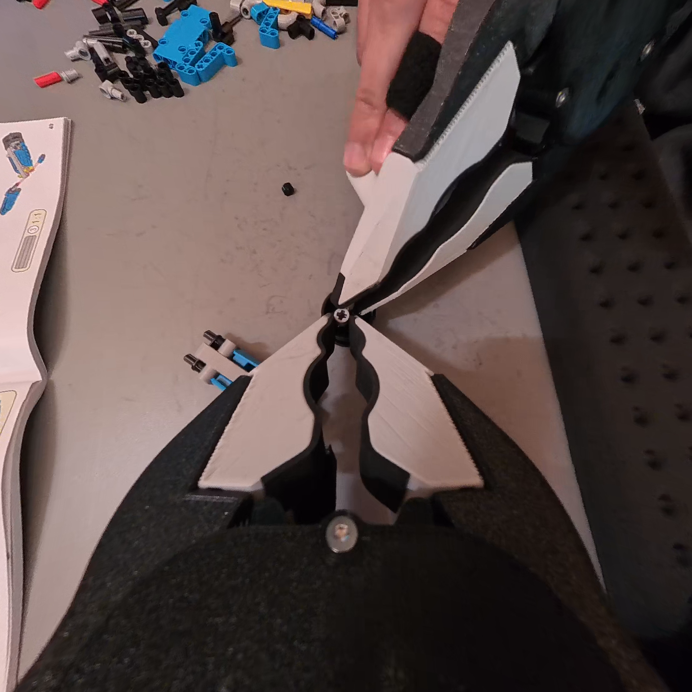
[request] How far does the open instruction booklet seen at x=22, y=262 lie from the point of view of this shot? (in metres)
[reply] The depth is 0.169 metres.
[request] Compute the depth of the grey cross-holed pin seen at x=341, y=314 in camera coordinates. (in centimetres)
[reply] 14.2 centimetres or so.
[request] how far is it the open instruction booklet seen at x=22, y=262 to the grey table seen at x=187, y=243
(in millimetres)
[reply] I'd say 90 millimetres.
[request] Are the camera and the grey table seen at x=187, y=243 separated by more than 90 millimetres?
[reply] yes
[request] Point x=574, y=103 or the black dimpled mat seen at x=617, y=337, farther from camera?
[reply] I'd go with the black dimpled mat seen at x=617, y=337.
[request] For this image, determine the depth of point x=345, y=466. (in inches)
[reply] About 6.3 inches from the camera.
